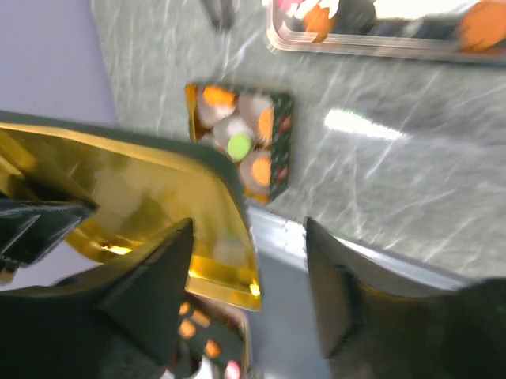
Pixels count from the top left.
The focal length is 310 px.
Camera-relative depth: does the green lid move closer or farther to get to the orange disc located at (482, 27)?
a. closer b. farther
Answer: a
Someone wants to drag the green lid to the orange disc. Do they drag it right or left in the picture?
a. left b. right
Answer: b
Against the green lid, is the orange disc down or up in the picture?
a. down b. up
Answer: b
